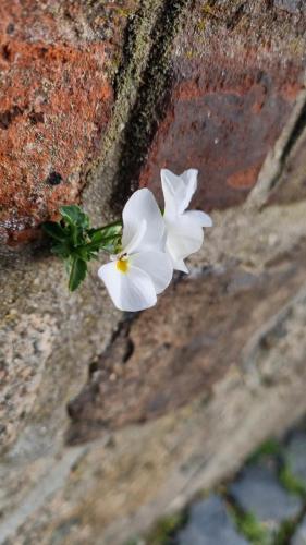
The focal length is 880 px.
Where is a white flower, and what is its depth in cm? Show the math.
Location: (138, 256)
Edge pixels: (132, 311), (148, 190)
Span in the image = √((148 − 132)² + (311 − 190)²) = 122 px
Physical span ≈ 4.1 cm
Distance from the camera = focal length × physical span ÷ span in the image = 880 × 4.1 ÷ 122 = 29.6 cm
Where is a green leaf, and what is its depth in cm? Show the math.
Location: (76, 273)
Edge pixels: (72, 290), (81, 259)
Span in the image = √((81 − 72)² + (290 − 259)²) = 32 px
Physical span ≈ 1.1 cm
Distance from the camera = focal length × physical span ÷ span in the image = 880 × 1.1 ÷ 32 = 30.3 cm
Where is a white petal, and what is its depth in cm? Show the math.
Location: (141, 214)
Edge pixels: (137, 191), (149, 249)
Span in the image = √((149 − 137)² + (249 − 191)²) = 59 px
Physical span ≈ 2.0 cm
Distance from the camera = focal length × physical span ÷ span in the image = 880 × 2.0 ÷ 59 = 29.8 cm
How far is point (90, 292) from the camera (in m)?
0.354
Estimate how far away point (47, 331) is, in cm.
34.6
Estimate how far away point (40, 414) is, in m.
0.385
